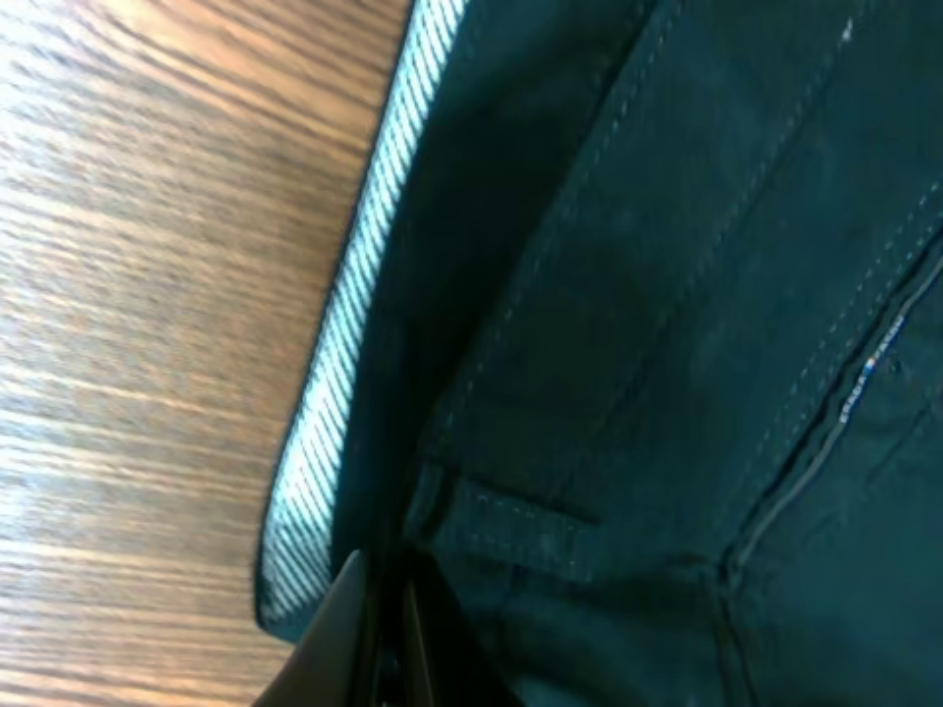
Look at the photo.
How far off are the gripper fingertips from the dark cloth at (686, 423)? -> About 93 millimetres
